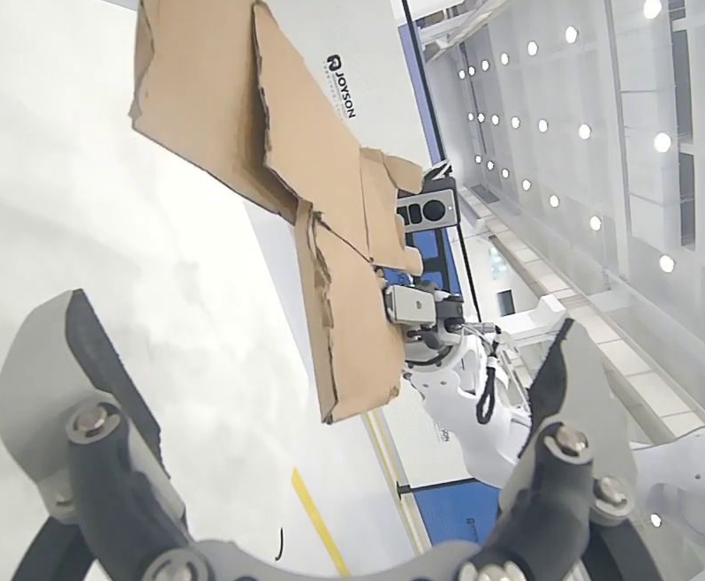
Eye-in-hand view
What's the distance to the point at x=290, y=533 from the camera position? ~177.7 cm
How far away from the viewer does the point at x=672, y=56 sit? ~415.9 cm
What depth does the camera see the point at x=162, y=190 at? ~42.5 cm
depth check: the point at x=521, y=534 beyond the point at x=80, y=302? no
If you measured straight from the point at x=672, y=56 to the point at x=39, y=323 with a ruler, what would you get? ~571.4 cm
Where along the depth axis is the point at x=39, y=323, counting from the camera? ~8.7 cm
Give me the depth of the point at x=495, y=126. ~734.3 cm
Between the point at x=162, y=190 and the point at x=495, y=126, what's the distance? ~788.5 cm
